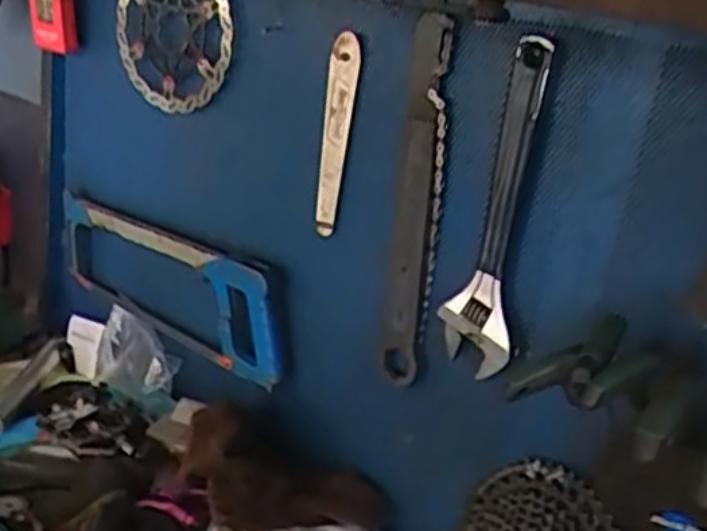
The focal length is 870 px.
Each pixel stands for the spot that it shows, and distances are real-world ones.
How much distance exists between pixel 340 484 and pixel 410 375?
149 mm

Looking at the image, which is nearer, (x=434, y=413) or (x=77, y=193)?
(x=434, y=413)

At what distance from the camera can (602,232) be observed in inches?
28.17

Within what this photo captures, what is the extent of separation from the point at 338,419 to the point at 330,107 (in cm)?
32.6

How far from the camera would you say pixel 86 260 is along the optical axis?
114.9 cm

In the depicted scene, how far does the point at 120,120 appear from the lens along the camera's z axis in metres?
1.027

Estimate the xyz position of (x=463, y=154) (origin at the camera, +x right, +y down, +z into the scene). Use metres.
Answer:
(0.095, -0.095, 0.756)

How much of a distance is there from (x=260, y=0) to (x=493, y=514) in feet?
1.765

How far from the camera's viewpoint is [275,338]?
94.6 cm

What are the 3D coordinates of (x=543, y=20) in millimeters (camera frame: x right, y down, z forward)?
(139, -179, 647)

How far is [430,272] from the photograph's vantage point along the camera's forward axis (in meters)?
0.811

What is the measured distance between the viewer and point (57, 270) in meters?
1.195

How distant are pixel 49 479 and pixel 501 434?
1.619 feet

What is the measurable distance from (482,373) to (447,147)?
203mm

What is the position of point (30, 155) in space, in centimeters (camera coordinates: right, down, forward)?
(-45.2, -15.4, 120.2)

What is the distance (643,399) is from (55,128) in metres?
0.830

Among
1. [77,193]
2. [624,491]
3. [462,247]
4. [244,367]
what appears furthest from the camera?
[77,193]

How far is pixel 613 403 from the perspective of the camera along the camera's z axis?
641mm

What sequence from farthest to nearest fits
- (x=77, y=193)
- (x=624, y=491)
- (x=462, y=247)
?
(x=77, y=193)
(x=462, y=247)
(x=624, y=491)

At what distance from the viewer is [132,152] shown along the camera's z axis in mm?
1025

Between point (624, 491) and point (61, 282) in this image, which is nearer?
point (624, 491)

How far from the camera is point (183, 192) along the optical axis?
0.989 m

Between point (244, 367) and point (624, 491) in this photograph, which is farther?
point (244, 367)
